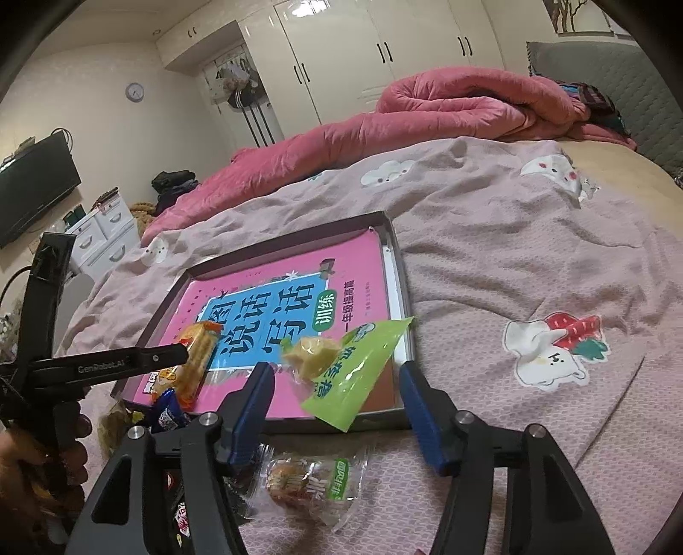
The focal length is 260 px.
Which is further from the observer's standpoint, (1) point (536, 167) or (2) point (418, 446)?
(1) point (536, 167)

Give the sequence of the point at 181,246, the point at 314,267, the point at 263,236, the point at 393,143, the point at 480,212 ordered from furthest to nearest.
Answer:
the point at 393,143 → the point at 181,246 → the point at 263,236 → the point at 314,267 → the point at 480,212

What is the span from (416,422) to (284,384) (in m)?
0.118

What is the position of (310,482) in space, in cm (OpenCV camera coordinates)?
(-1.4, 8.9, 10.5)

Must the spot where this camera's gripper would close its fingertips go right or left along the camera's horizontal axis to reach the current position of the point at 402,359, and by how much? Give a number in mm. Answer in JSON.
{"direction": "right", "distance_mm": 41}

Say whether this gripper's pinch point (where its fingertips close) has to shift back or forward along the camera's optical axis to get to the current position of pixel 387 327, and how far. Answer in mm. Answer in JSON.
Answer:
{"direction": "forward", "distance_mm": 24}

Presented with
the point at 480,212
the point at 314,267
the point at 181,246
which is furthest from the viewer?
the point at 181,246

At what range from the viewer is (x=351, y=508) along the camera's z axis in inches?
4.21

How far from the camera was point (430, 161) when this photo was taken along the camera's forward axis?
366mm

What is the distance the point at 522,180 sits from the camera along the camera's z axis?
0.802ft

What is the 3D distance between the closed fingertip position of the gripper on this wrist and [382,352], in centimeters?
2.6

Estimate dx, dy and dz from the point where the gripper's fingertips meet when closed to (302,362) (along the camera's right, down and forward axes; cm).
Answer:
(-2.4, 0.4, 3.3)

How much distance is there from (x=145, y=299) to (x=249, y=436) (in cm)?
45.4

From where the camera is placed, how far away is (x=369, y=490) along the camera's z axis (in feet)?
0.371

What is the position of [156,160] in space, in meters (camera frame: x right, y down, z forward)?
(-1.686, -1.277, 1.728)

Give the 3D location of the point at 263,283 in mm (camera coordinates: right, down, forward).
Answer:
(-89, -18, 299)

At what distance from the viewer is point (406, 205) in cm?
30.6

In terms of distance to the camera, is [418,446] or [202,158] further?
[202,158]

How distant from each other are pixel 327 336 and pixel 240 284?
0.546 ft

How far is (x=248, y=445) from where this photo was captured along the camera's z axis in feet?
0.248

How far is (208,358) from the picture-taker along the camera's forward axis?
224 millimetres

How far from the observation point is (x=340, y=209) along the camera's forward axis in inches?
13.55

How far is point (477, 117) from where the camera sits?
51.4 cm

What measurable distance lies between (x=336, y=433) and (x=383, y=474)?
38 millimetres

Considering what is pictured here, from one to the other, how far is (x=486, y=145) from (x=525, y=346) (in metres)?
0.443

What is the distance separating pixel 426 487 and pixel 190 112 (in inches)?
137.35

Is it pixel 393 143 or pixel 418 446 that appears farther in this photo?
pixel 393 143
